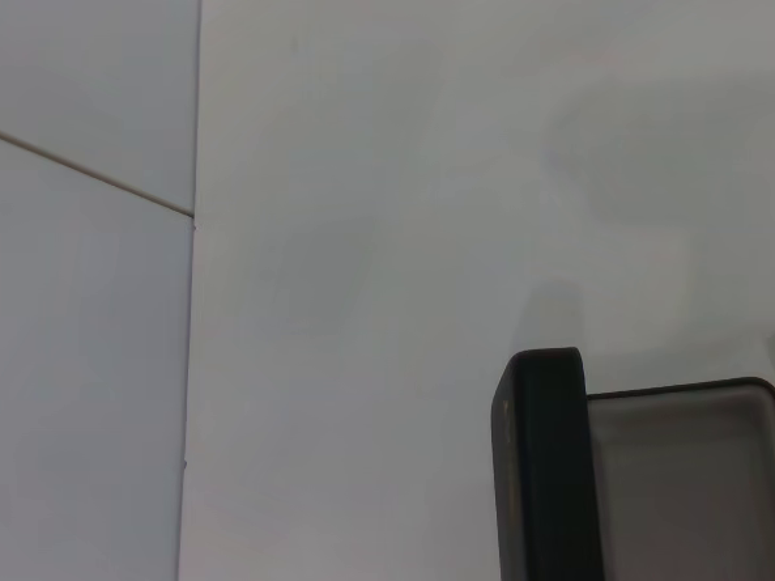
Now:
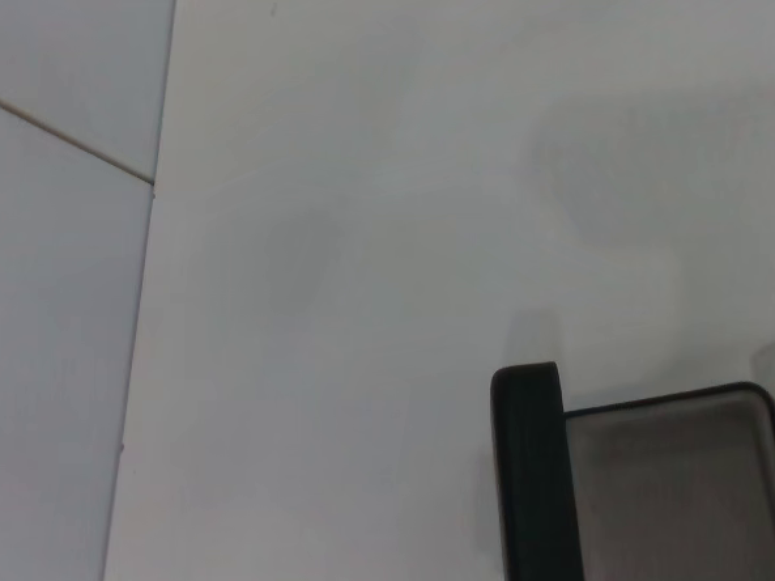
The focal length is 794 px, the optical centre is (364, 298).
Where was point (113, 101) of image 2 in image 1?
[151, 144]
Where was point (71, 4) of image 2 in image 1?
[107, 57]
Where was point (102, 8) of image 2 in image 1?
[135, 58]
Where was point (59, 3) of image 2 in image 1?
[96, 57]
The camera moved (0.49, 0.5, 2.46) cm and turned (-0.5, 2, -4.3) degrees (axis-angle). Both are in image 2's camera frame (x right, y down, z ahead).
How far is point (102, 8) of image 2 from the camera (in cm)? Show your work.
Match in image 1: (135, 58)
Lens distortion: small
With the camera's turn undone = (135, 58) rotated by (0.5, -2, 4.3) degrees = (123, 30)
Disparity in y = 30 - 8 = 22 px
Pixels from centre = 30 - 298 = -268 px
Depth = (focal length * move down - pixels from centre * move ahead) / disparity = (794 * 0.5 - (-268) * 2.46) / 22 = (397 - (-659.28)) / 22 = 1056.28 / 22 = 48.0 cm
